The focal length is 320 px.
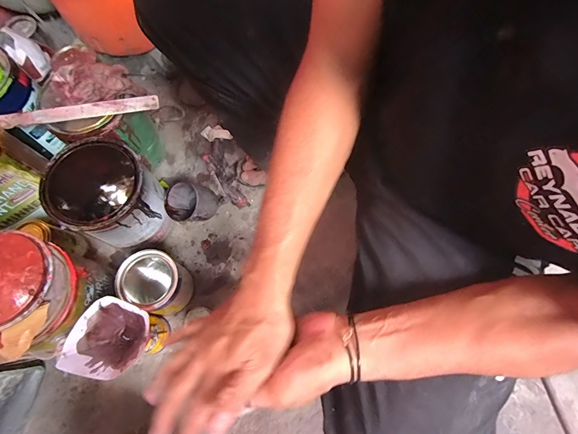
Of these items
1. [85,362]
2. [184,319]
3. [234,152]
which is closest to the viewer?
[85,362]

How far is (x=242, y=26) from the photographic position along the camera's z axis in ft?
1.228

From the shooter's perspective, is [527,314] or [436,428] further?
[436,428]

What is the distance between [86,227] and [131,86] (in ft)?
0.905

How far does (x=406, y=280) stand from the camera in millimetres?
378

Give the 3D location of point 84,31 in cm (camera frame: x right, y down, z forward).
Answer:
(-46.3, -42.1, 73.6)

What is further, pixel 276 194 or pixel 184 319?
pixel 184 319

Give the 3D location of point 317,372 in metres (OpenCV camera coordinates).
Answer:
(0.025, 0.138, 0.289)

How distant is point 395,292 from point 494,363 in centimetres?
11.5

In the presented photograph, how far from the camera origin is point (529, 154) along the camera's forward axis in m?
0.206

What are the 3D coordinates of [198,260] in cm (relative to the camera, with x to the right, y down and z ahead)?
(-19.5, 9.3, 70.0)

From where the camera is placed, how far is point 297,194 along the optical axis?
1.057 ft

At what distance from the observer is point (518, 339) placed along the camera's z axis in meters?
0.280

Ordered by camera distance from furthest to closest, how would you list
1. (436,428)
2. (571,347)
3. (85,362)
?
(85,362), (436,428), (571,347)

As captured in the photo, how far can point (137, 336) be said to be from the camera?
1.766ft

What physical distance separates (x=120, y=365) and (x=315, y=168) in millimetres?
413

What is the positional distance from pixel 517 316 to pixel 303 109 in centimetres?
26.9

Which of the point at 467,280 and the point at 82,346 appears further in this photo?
the point at 82,346

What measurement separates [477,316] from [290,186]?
0.212 m

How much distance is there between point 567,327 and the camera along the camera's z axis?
270 millimetres

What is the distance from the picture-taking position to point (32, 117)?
1.848 feet

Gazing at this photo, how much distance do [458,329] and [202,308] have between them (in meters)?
0.495

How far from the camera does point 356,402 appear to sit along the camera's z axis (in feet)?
1.155
